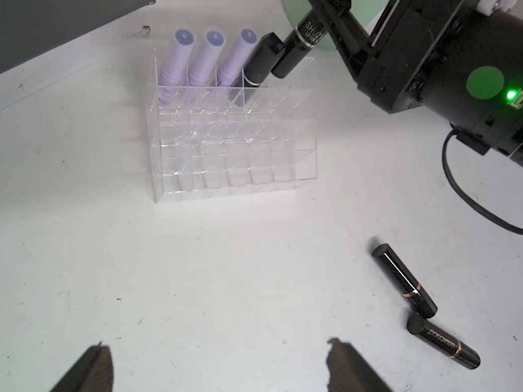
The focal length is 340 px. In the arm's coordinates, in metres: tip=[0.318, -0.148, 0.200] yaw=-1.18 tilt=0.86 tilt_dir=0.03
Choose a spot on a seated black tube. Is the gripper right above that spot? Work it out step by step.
Seated black tube: pixel (260, 63)
Going straight down, the gripper lands at: (130, 315)
Gap right in the picture ≈ 0.074 m
Gap up in the picture ≈ 0.176 m
Picture right, in the arm's axes = (cos(yaw), sin(yaw)) = (cos(-1.18), sin(-1.18)) = (0.381, -0.925)
Picture up, in the arm's axes = (-sin(yaw), cos(yaw)) = (0.925, 0.381)
Move = gap right * picture right + gap up * picture up = 0.074 * (0.381, -0.925) + 0.176 * (0.925, 0.381) = (0.191, -0.001) m
New position = tip + move = (0.318, -0.148) + (0.191, -0.001) = (0.509, -0.149) m
Length of the move = sqrt(0.191^2 + (-0.001)^2) = 0.191 m
Lined up (within 0.02 m)? 0.191 >= 0.02, so no
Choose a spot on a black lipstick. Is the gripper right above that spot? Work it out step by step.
Black lipstick: pixel (303, 38)
Going straight down, the gripper lands at: (130, 315)
Gap right in the picture ≈ 0.098 m
Gap up in the picture ≈ 0.187 m
Picture right, in the arm's axes = (cos(yaw), sin(yaw)) = (cos(-1.18), sin(-1.18)) = (0.381, -0.925)
Picture up, in the arm's axes = (-sin(yaw), cos(yaw)) = (0.925, 0.381)
Move = gap right * picture right + gap up * picture up = 0.098 * (0.381, -0.925) + 0.187 * (0.925, 0.381) = (0.210, -0.019) m
New position = tip + move = (0.318, -0.148) + (0.210, -0.019) = (0.528, -0.167) m
Length of the move = sqrt(0.210^2 + (-0.019)^2) = 0.211 m
Lined up (within 0.02 m)? 0.211 >= 0.02, so no
